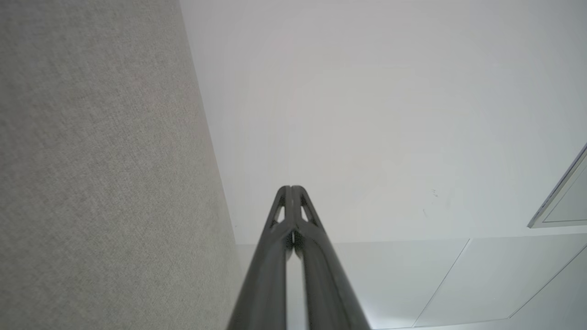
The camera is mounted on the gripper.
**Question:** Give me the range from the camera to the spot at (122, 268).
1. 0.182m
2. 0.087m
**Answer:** 1.

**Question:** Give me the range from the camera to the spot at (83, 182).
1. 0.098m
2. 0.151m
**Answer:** 2.

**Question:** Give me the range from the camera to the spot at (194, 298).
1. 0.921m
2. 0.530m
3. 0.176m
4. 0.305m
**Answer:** 4.

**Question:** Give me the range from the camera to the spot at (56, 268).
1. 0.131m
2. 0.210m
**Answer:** 1.

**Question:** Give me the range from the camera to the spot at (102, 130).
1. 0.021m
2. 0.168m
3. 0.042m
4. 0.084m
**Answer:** 2.

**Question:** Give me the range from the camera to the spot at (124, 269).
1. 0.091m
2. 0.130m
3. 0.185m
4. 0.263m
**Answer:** 3.

